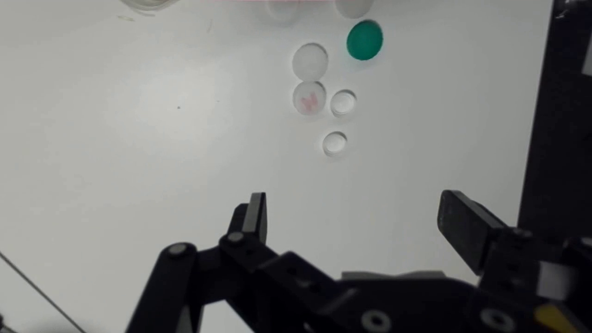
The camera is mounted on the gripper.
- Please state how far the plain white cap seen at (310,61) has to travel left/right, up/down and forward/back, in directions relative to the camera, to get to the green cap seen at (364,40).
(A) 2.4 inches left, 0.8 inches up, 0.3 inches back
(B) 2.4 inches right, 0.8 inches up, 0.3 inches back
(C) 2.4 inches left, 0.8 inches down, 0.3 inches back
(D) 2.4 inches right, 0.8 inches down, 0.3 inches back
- (B)
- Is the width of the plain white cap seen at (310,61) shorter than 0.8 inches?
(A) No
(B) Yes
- (A)
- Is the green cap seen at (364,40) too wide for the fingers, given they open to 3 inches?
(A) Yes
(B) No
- (B)
